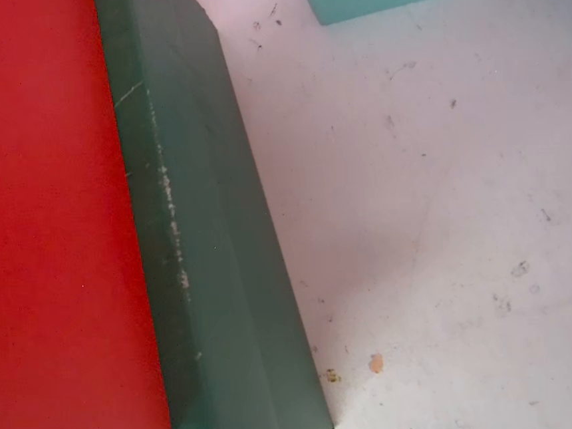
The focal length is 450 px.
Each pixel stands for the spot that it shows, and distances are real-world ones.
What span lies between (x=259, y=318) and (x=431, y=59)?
0.513ft

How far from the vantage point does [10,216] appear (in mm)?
93

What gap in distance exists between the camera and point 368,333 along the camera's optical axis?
0.752 ft

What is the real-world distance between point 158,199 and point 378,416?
14.1 cm

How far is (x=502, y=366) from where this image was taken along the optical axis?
21.1 cm

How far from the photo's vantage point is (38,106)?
116 millimetres

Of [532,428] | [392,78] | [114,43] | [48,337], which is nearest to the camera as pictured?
[48,337]

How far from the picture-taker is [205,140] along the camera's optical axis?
0.626 feet

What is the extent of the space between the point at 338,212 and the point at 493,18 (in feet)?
0.34

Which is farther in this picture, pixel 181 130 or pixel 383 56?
pixel 383 56

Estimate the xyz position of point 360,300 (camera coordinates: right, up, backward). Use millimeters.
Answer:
(31, -39, -235)

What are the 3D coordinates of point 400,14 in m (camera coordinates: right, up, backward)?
(0.053, 0.096, -0.276)

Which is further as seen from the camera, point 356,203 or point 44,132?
point 356,203

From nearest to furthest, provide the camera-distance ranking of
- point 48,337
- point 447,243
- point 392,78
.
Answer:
point 48,337
point 447,243
point 392,78

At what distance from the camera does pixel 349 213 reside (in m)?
0.25

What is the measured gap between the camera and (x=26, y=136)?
0.11 metres

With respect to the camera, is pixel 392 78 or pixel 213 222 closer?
pixel 213 222

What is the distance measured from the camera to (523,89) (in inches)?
9.58

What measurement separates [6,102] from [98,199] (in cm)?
3.7

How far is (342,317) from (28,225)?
0.17 metres

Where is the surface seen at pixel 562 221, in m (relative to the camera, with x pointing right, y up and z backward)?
(0.099, -0.004, -0.222)

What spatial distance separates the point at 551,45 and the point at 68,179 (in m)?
0.22

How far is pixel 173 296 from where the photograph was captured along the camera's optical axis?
0.13 metres
